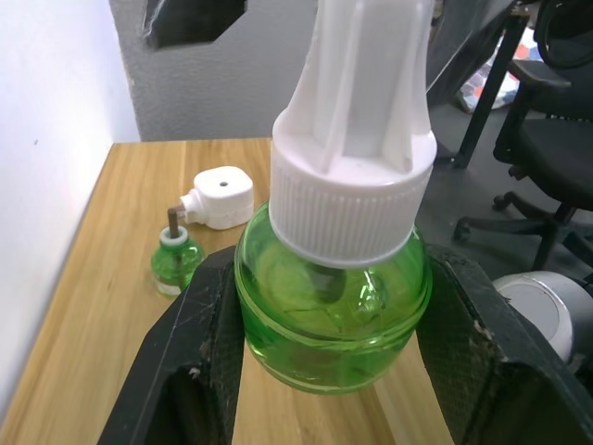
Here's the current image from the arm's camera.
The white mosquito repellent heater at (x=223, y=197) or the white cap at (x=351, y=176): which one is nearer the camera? the white cap
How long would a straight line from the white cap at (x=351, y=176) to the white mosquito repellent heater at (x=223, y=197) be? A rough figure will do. 30 centimeters
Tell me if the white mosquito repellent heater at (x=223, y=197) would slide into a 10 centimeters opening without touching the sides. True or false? true
